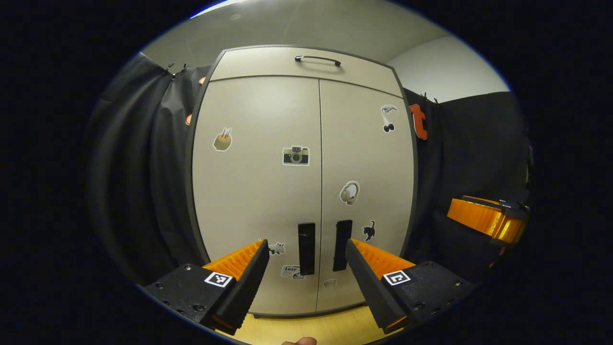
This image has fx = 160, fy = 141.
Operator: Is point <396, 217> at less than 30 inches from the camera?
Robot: Yes
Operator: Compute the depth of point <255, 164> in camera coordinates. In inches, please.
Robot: 9.9 inches
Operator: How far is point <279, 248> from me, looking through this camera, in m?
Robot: 0.261 meters
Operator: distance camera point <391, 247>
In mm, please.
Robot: 307 millimeters
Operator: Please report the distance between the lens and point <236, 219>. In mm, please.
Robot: 247 millimeters
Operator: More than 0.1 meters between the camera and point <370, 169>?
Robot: Yes
